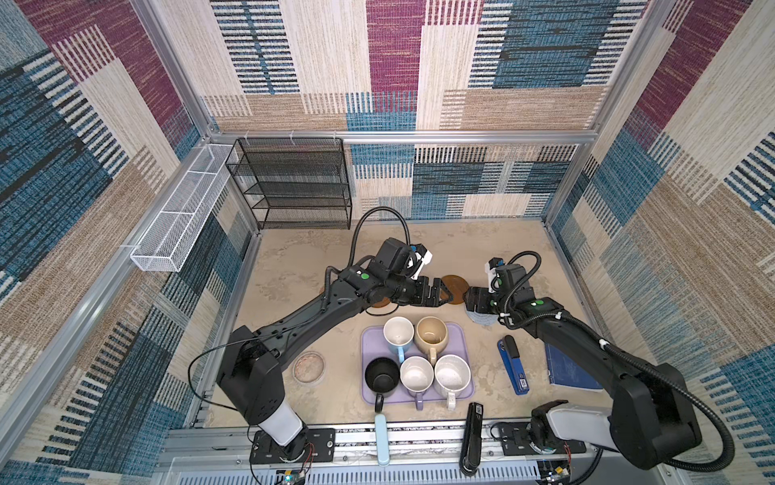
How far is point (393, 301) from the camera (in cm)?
67.9
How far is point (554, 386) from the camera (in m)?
0.830
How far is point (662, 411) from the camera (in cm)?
44.5
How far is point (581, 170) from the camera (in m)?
1.053
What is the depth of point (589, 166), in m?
1.017
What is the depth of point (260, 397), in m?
0.433
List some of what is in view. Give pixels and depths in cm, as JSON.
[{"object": "white mug blue handle", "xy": [398, 332], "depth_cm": 91.1}, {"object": "beige ceramic mug", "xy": [431, 335], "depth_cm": 91.4}, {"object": "white speckled mug", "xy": [452, 372], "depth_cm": 84.4}, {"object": "white mug lavender handle", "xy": [417, 373], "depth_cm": 83.7}, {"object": "black wire shelf rack", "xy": [301, 184], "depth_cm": 113.2}, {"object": "black mug", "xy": [382, 373], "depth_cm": 84.1}]
